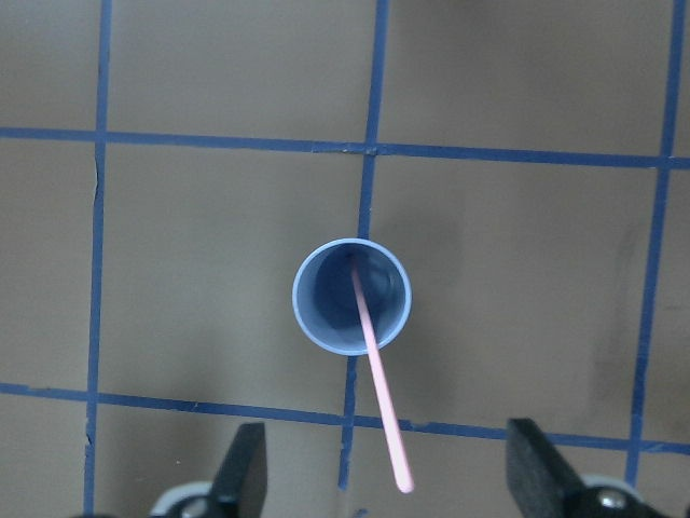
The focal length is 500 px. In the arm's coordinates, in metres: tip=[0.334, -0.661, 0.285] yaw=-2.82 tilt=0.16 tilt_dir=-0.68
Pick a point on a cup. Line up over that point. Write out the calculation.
Cup: at (325, 304)
Spot straight below the gripper: (389, 331)
Offset right in the image ≈ -0.052 m
Offset up in the image ≈ 0.026 m
Image right, in the arm's axes = (cos(yaw), sin(yaw)) = (cos(-2.82), sin(-2.82)) = (-0.949, -0.316)
Image up, in the arm's axes = (-sin(yaw), cos(yaw)) = (0.316, -0.949)
Move = offset right × image right + offset up × image up = -0.052 × (-0.949, -0.316) + 0.026 × (0.316, -0.949) = (0.058, -0.008) m
Target = tip + move = (0.334, -0.661) + (0.058, -0.008) = (0.392, -0.669) m
Length of the move = √(0.058² + (-0.008)²) = 0.059 m
Lined up to begin with (within 0.02 m)? 0.059 ≥ 0.02, so no
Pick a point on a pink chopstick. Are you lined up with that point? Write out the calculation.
Pink chopstick: at (396, 448)
Spot straight below the gripper: (389, 331)
Offset right in the image ≈ 0.004 m
Offset up in the image ≈ -0.036 m
Image right, in the arm's axes = (cos(yaw), sin(yaw)) = (cos(-2.82), sin(-2.82)) = (-0.949, -0.316)
Image up, in the arm's axes = (-sin(yaw), cos(yaw)) = (0.316, -0.949)
Move = offset right × image right + offset up × image up = 0.004 × (-0.949, -0.316) + (-0.036) × (0.316, -0.949) = (-0.015, 0.033) m
Target = tip + move = (0.334, -0.661) + (-0.015, 0.033) = (0.319, -0.628) m
Length of the move = √((-0.015)² + 0.033²) = 0.036 m
Lined up (within 0.02 m)? 0.036 ≥ 0.02, so no
